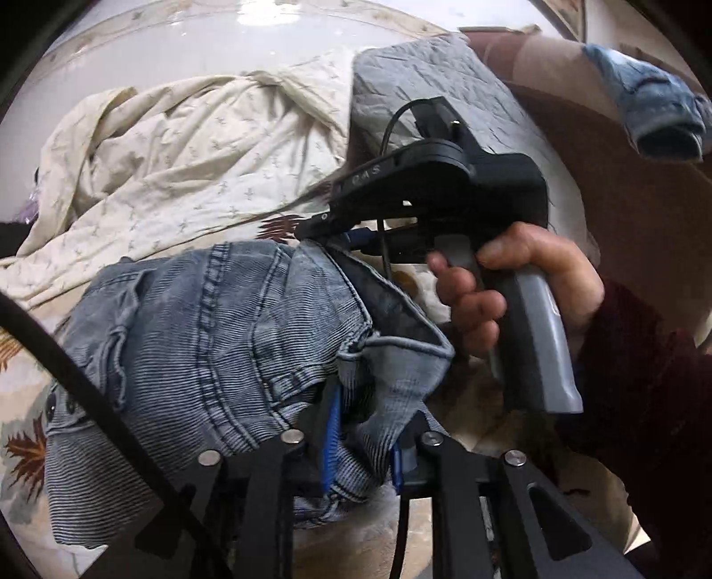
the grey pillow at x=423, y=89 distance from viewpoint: 0.38 meters
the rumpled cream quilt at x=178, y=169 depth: 0.31 meters
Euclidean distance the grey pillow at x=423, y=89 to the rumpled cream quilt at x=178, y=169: 0.45 meters
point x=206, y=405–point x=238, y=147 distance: 0.42 meters
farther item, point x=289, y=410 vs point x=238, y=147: point x=238, y=147
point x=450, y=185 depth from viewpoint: 0.11 meters
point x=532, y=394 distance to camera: 0.10 meters
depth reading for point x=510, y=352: 0.11 meters
